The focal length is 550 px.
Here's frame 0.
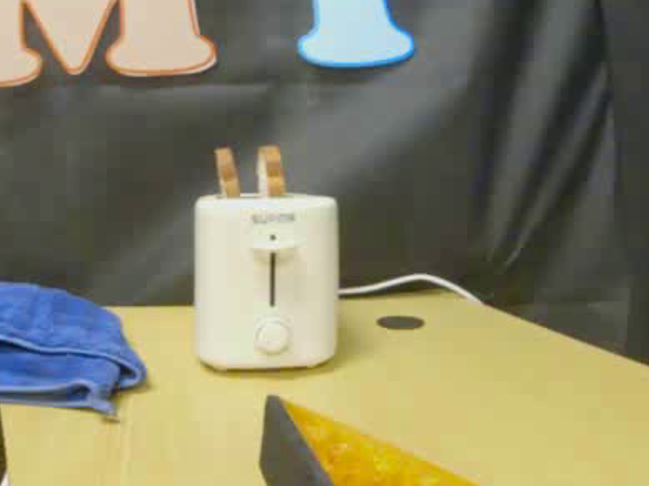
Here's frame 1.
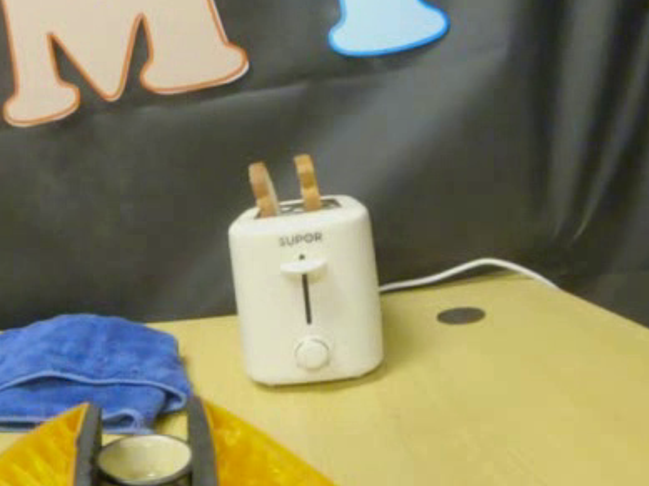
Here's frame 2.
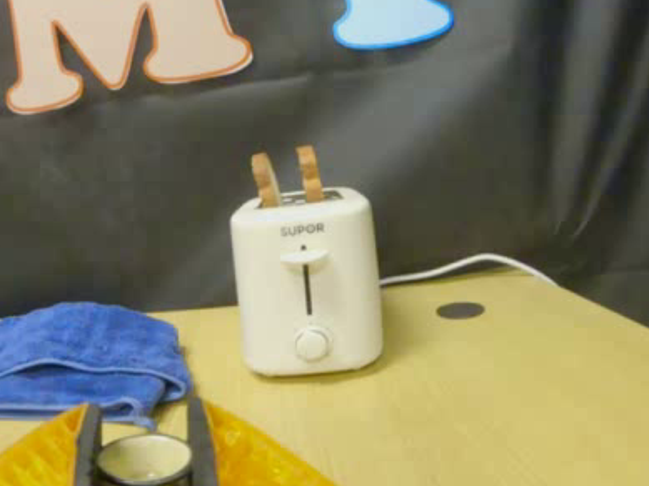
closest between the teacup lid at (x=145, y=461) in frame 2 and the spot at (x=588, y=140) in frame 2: the teacup lid at (x=145, y=461) in frame 2
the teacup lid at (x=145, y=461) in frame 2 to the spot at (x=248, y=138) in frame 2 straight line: 64.9 centimetres
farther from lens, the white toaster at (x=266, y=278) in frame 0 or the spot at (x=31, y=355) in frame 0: the white toaster at (x=266, y=278) in frame 0
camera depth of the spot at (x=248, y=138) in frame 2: 71.9 centimetres
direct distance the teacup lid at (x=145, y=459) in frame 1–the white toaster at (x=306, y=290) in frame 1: 31.8 centimetres
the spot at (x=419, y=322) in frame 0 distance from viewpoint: 58.9 centimetres
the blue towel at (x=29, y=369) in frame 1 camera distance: 40.5 centimetres
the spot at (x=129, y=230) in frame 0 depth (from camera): 69.8 centimetres
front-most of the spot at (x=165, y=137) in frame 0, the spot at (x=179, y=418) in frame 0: the spot at (x=179, y=418) in frame 0
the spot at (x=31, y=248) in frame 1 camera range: 72.8 centimetres
